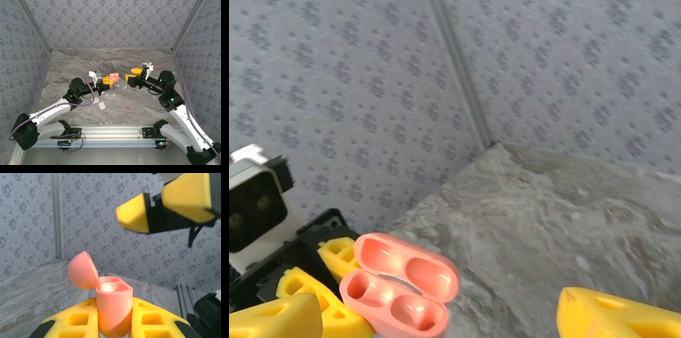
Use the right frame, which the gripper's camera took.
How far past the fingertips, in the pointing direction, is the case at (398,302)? Close to 0.058 meters.
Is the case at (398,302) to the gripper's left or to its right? It's left for the case at (398,302).
